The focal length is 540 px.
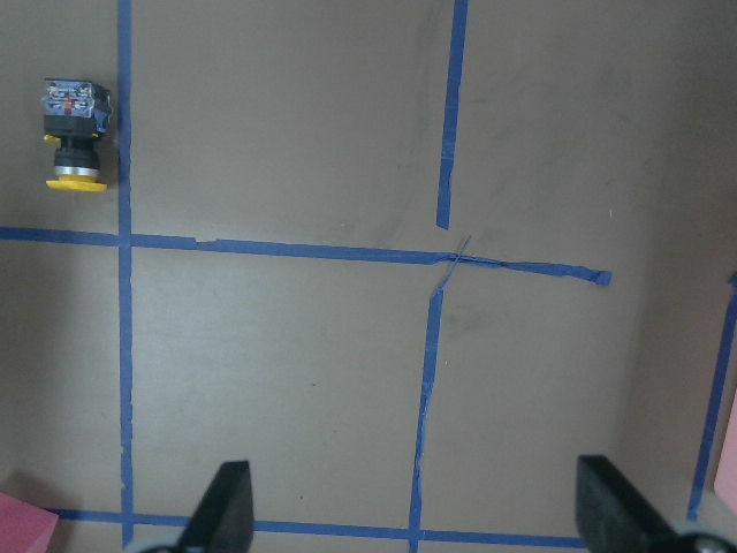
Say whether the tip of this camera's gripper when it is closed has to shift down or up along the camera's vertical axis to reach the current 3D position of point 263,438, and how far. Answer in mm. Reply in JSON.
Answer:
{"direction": "down", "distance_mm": 74}

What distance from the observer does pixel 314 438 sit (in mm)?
439

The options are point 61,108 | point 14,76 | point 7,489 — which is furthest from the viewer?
point 7,489

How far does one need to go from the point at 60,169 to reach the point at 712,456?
1.823 feet

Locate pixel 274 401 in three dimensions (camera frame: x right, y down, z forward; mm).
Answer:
(-77, 100, 434)

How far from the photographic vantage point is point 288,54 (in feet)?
1.28

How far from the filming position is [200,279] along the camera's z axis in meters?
0.42

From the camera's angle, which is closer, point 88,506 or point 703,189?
point 703,189

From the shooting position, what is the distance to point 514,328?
425mm

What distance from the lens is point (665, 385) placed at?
43.4cm

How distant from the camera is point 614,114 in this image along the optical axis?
0.40 meters

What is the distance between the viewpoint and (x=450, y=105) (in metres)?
0.40

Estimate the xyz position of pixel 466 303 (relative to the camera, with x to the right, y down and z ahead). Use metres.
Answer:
(0.077, 0.020, 0.421)

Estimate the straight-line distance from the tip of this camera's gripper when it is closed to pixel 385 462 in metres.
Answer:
0.30

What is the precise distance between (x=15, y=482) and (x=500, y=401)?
16.11 inches

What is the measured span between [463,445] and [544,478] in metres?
0.07

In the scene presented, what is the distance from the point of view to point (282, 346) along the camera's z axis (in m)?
0.43

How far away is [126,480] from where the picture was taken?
445mm

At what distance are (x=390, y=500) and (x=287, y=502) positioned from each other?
0.286 ft

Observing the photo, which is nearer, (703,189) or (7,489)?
(703,189)

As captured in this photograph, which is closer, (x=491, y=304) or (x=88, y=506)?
(x=491, y=304)

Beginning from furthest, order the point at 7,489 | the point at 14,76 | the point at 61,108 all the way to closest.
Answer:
the point at 7,489 > the point at 14,76 > the point at 61,108

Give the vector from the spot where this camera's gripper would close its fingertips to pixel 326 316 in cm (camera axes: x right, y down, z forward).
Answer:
(-4.6, -2.8, 26.2)

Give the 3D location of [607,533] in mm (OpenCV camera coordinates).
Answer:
(56, 60, 125)

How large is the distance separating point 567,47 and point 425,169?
0.441 ft

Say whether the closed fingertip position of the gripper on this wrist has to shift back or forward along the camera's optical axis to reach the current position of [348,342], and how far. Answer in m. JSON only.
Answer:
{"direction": "forward", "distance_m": 0.265}

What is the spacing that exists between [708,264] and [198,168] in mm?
401
